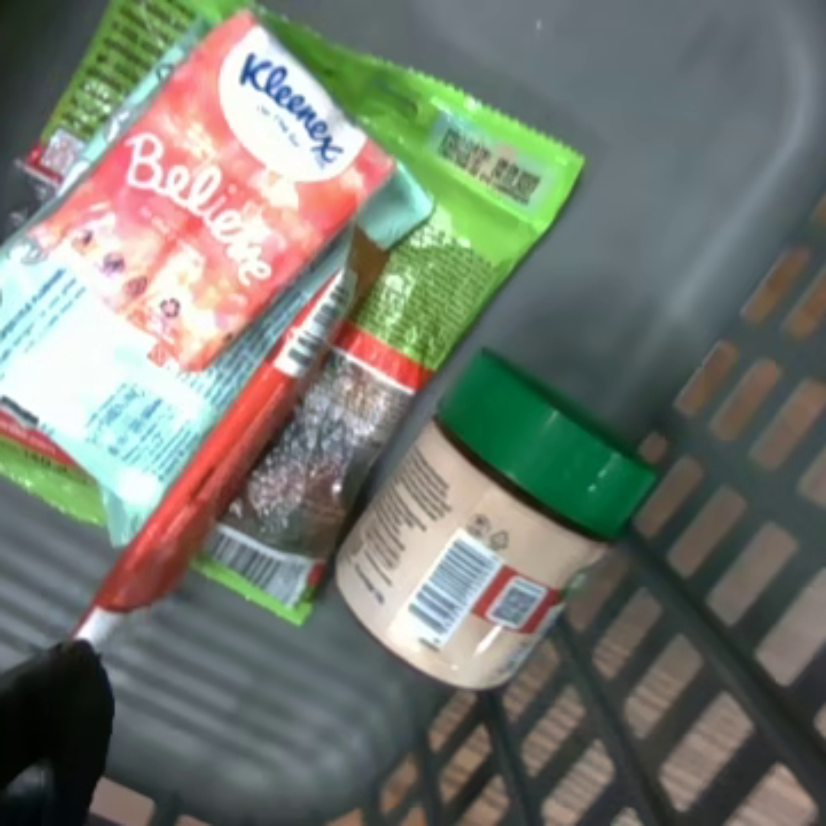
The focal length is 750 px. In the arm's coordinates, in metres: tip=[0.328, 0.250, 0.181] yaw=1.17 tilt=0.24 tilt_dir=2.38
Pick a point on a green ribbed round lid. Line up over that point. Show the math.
Green ribbed round lid: at (524, 427)
Going straight down, the gripper lands at: (445, 444)
Error right in the picture ≈ 0.020 m
Error up in the picture ≈ 0.007 m
Picture right, in the arm's axes = (cos(yaw), sin(yaw)) = (cos(1.17), sin(1.17)) = (0.390, 0.921)
Picture up, in the arm's axes = (-sin(yaw), cos(yaw)) = (-0.921, 0.390)
Move = error right · picture right + error up · picture up = 0.020 · (0.390, 0.921) + 0.007 · (-0.921, 0.390) = (0.001, 0.021) m
New position = tip + move = (0.328, 0.250) + (0.001, 0.021) = (0.329, 0.271) m
Length of the move = √(0.001² + 0.021²) = 0.021 m
Lined up to begin with (within 0.02 m)? 0.021 ≥ 0.02, so no
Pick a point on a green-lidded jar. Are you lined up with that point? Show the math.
Green-lidded jar: at (515, 492)
Going straight down, the gripper lands at: (445, 444)
Error right in the picture ≈ 0.017 m
Error up in the picture ≈ -0.010 m
Picture right, in the arm's axes = (cos(yaw), sin(yaw)) = (cos(1.17), sin(1.17)) = (0.390, 0.921)
Picture up, in the arm's axes = (-sin(yaw), cos(yaw)) = (-0.921, 0.390)
Move = error right · picture right + error up · picture up = 0.017 · (0.390, 0.921) + (-0.010) · (-0.921, 0.390) = (0.016, 0.012) m
New position = tip + move = (0.328, 0.250) + (0.016, 0.012) = (0.344, 0.262) m
Length of the move = √(0.016² + 0.012²) = 0.02000 m
Lined up (within 0.02 m)? 0.02000 ≥ 0.02, so no
